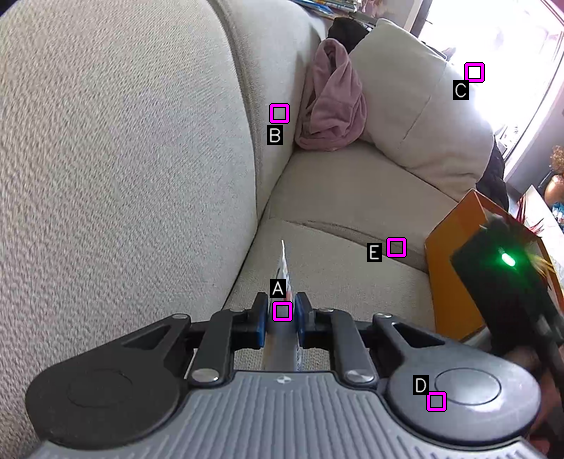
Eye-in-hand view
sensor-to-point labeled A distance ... 12.4 cm
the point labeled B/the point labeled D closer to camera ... the point labeled D
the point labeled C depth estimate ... 161.6 cm
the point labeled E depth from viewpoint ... 37.1 cm
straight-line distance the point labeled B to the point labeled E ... 25.5 cm
